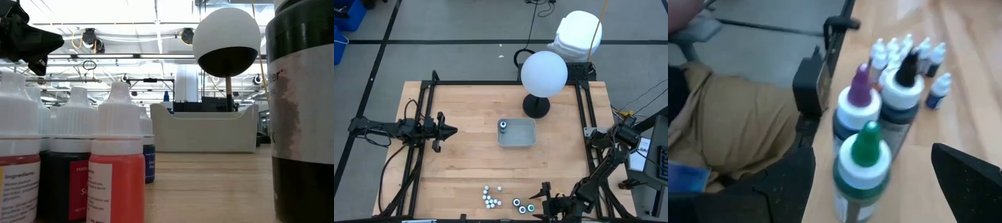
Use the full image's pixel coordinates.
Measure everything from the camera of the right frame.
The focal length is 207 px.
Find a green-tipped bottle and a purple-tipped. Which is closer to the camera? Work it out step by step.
Green-tipped bottle: at (863, 168), depth ≈ 10.2 cm
Purple-tipped: at (857, 104), depth ≈ 12.2 cm
Depths: 10.2 < 12.2
Closer to the camera: green-tipped bottle
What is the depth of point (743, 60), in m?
1.527
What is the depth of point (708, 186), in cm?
43.8
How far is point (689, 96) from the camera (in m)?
0.466
